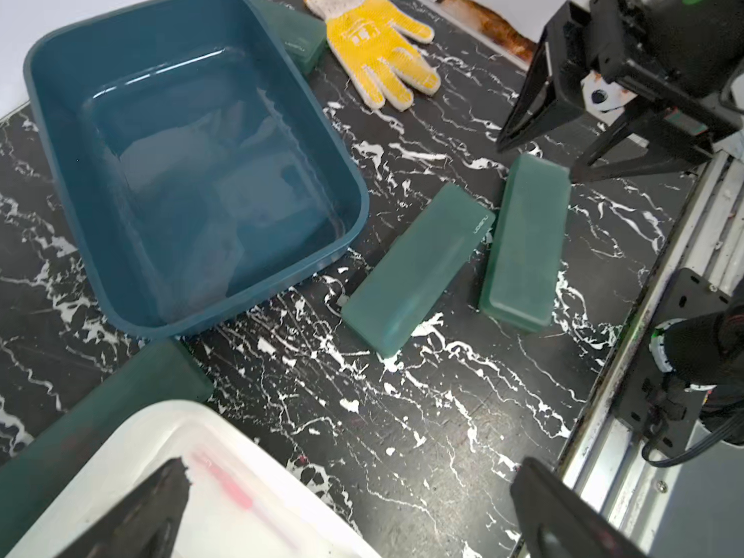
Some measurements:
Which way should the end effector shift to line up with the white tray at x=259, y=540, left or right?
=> left
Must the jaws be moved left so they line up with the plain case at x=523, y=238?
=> no
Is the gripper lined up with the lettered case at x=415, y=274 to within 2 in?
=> no
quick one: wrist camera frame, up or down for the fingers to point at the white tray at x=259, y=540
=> down
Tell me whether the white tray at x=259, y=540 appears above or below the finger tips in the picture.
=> below
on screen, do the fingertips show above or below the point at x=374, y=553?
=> above
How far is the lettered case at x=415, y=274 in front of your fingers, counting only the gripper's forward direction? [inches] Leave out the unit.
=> 10.1
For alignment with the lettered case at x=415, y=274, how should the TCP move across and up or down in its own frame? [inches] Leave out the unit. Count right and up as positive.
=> (2.5, -2.4)
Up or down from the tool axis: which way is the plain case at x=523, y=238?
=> down
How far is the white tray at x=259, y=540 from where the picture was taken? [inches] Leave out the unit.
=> 10.8
